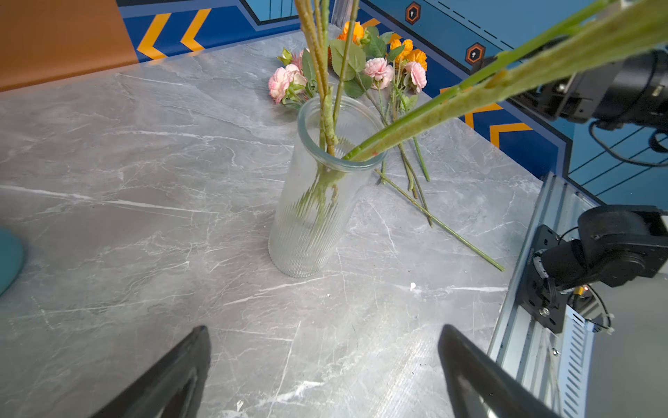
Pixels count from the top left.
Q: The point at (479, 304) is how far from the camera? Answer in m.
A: 0.352 m
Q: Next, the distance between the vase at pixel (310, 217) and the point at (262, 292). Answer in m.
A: 0.141 m
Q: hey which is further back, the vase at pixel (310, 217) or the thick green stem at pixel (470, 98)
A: the vase
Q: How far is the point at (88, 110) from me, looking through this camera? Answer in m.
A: 0.355 m
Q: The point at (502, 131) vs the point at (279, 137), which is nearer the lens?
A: the point at (279, 137)
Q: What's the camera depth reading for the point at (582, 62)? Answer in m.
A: 0.062 m
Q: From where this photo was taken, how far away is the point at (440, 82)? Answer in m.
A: 0.668 m
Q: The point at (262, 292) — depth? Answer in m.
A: 0.286 m
